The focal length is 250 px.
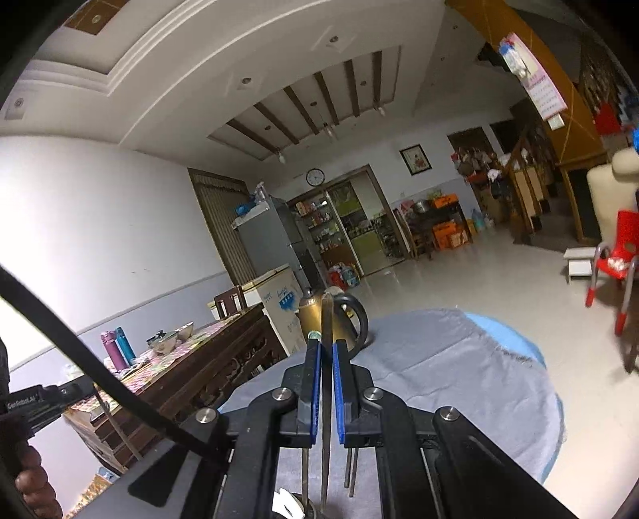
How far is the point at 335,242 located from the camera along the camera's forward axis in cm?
506.5

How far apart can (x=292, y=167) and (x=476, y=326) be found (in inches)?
193.40

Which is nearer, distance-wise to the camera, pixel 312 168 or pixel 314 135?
pixel 314 135

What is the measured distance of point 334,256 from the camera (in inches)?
195.02

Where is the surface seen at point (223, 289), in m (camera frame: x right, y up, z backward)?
(-1.125, -0.091, -2.600)

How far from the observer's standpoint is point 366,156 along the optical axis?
4.369 meters

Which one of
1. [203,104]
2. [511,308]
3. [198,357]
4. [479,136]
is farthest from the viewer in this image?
[479,136]

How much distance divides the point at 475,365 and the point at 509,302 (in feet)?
5.112

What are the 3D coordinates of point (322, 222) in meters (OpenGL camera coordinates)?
(-0.033, 1.229, -5.024)

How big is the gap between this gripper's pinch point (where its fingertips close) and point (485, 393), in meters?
0.378

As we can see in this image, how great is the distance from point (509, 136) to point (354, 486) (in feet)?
20.543

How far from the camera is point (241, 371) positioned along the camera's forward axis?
0.911 m

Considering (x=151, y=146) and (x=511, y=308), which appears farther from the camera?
(x=151, y=146)

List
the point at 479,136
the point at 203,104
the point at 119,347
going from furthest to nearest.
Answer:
the point at 479,136 > the point at 203,104 > the point at 119,347

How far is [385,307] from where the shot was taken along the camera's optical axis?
8.941 feet

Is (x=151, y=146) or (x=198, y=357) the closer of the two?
(x=198, y=357)

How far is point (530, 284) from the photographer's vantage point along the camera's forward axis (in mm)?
1509

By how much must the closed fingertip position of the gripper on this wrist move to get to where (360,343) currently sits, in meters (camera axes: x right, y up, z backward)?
(0.105, -0.147, -0.578)

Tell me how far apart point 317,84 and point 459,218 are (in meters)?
3.201

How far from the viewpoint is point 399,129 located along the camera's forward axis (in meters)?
4.077

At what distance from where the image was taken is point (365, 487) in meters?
0.265

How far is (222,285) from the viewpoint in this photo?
2603 millimetres

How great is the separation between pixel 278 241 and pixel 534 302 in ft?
9.651

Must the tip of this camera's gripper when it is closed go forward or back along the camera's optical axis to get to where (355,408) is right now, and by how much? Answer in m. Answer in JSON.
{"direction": "back", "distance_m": 0.053}

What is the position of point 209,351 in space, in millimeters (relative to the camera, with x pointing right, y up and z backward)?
(-412, -250, -790)

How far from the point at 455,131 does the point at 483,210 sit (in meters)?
1.741

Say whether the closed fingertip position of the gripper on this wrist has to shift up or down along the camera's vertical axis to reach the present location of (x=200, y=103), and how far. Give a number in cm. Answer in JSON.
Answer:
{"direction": "up", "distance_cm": 177.8}
